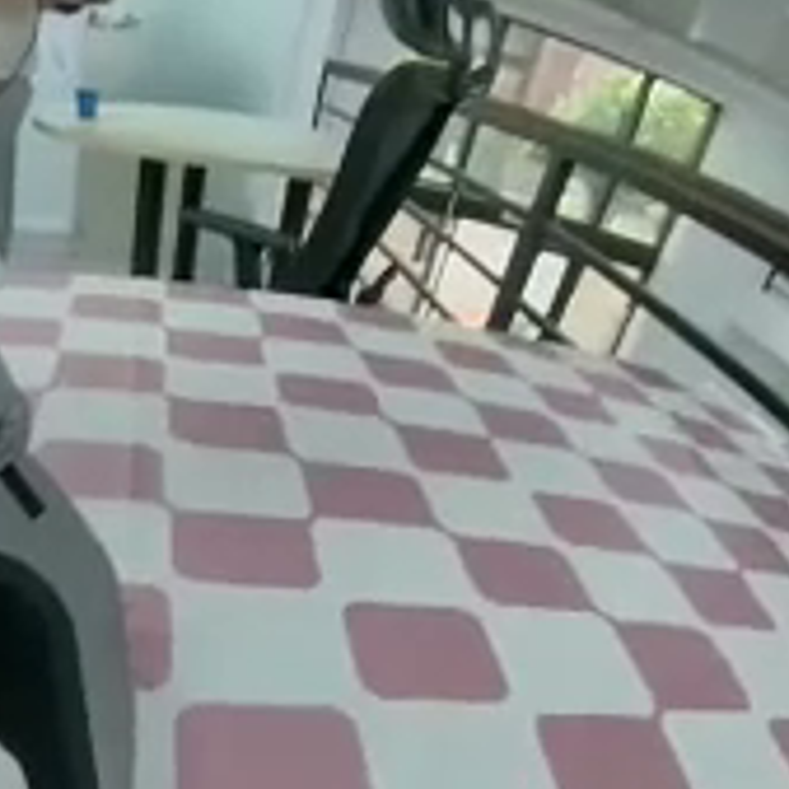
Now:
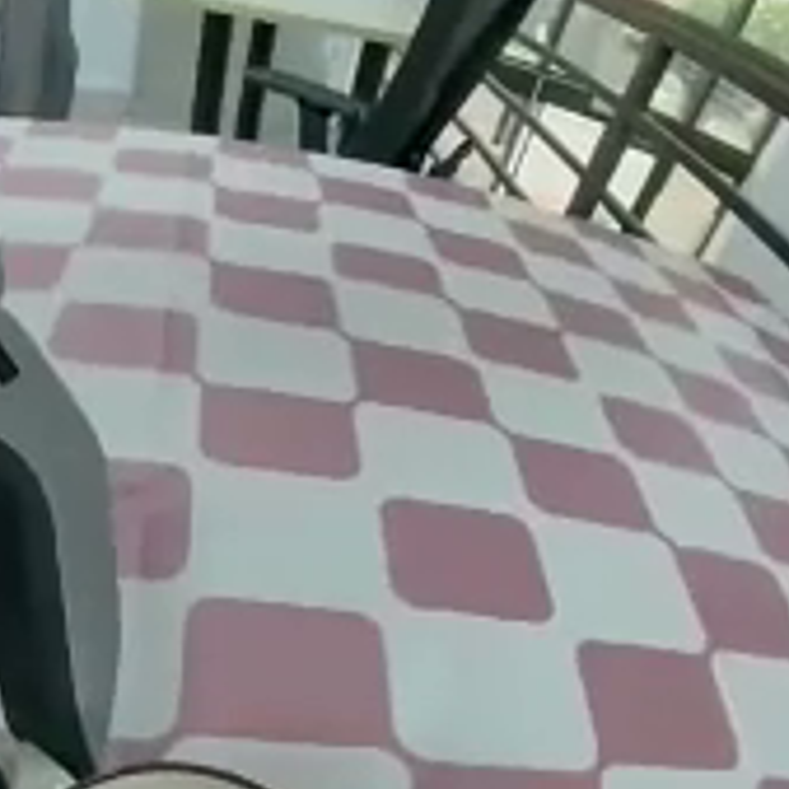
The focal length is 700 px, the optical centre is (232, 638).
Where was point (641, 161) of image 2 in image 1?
[554, 264]
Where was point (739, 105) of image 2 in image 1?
[640, 203]
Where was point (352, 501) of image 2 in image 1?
[316, 608]
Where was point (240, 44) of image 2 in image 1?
[174, 187]
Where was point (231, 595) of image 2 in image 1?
[214, 700]
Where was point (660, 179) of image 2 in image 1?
[572, 281]
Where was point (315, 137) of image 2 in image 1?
[249, 272]
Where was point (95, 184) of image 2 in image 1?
[56, 330]
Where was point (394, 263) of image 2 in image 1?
[334, 388]
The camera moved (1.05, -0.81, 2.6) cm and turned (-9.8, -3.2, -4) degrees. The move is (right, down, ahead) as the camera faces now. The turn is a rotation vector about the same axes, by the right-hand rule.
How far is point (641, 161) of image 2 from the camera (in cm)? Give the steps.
Match in image 1: (554, 264)
Lens distortion: too large to triangulate
Estimated depth ≈ 318.4 cm
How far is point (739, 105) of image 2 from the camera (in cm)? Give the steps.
Match in image 1: (640, 203)
Lens distortion: too large to triangulate
Estimated depth ≈ 355.2 cm
